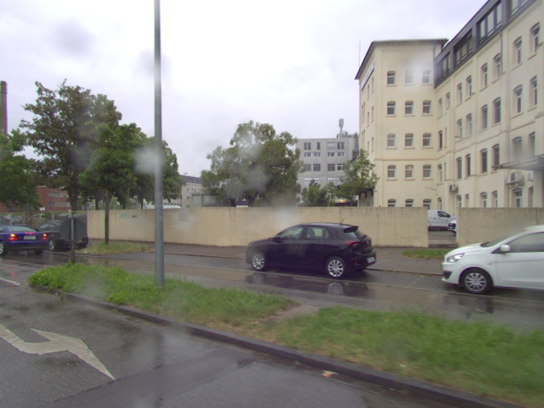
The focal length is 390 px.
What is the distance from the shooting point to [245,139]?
21142 mm

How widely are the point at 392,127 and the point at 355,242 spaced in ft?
129

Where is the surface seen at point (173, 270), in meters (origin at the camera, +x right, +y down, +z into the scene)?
(-5.35, 3.47, 20.50)

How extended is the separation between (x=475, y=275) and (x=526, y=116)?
1018 inches

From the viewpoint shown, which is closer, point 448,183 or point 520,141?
point 520,141

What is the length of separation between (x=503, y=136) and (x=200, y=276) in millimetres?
26318

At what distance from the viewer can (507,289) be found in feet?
28.4

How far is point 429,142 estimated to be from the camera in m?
46.3

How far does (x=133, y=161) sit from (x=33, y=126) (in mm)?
18188

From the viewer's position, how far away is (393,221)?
18166 millimetres

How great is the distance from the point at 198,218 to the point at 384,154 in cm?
3231

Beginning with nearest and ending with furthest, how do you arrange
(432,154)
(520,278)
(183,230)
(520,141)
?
(520,278), (183,230), (520,141), (432,154)

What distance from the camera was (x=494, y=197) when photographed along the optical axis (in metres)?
33.3

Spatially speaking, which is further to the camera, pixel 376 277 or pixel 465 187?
pixel 465 187

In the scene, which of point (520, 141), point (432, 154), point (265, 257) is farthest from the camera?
point (432, 154)

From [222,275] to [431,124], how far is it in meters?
36.8

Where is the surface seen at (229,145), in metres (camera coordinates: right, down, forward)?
(-2.55, -3.39, 23.07)

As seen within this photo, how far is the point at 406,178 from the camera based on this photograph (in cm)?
4597

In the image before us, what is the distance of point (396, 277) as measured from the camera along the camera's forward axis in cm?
1030

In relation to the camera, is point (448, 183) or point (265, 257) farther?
point (448, 183)

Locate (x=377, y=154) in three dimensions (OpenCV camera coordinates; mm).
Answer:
(12291, -5613, 46125)

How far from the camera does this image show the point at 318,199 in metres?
52.5

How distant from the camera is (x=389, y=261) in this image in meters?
13.1
